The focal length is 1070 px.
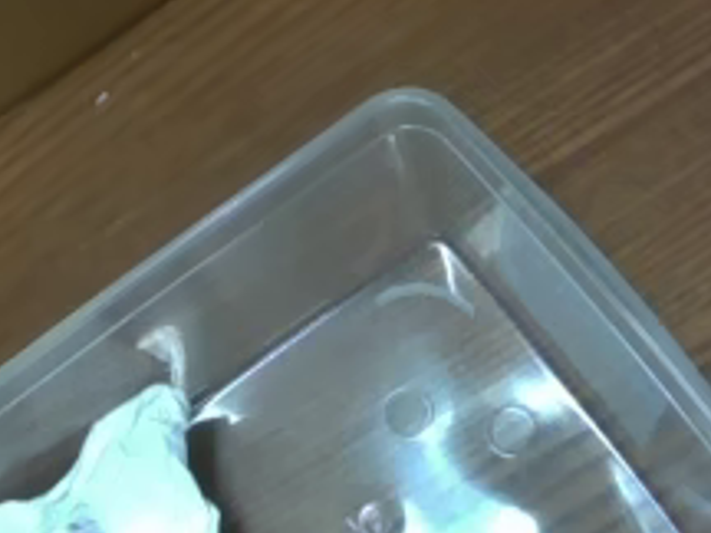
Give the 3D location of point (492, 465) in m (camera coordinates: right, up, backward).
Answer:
(0.049, -0.074, -0.396)

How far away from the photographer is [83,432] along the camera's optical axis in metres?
0.39

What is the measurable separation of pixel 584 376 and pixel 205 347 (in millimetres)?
136

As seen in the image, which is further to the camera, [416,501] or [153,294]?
[416,501]

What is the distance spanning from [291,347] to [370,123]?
0.11m

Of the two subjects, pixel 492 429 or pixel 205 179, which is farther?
pixel 205 179

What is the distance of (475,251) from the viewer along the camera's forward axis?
1.351 feet

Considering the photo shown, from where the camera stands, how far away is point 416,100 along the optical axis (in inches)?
13.79

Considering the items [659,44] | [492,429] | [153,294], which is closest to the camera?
[153,294]

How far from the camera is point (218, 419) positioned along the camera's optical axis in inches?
16.59

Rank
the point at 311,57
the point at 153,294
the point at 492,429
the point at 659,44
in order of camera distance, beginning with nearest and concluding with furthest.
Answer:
1. the point at 153,294
2. the point at 492,429
3. the point at 659,44
4. the point at 311,57

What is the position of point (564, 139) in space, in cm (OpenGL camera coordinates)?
(8.0, 4.8, -43.8)

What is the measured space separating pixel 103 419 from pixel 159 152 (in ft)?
0.45

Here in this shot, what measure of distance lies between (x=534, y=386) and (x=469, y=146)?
0.354 feet

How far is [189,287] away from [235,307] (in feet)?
0.11

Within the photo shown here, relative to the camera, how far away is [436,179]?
1.233 ft

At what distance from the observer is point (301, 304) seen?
0.42m

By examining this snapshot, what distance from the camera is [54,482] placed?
1.291ft

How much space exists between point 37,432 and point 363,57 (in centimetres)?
21.1

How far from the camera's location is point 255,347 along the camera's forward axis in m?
0.42

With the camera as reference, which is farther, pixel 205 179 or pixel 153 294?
pixel 205 179

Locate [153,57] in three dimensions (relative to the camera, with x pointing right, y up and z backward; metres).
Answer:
(-0.093, 0.094, -0.490)

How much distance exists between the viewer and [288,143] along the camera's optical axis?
462 millimetres
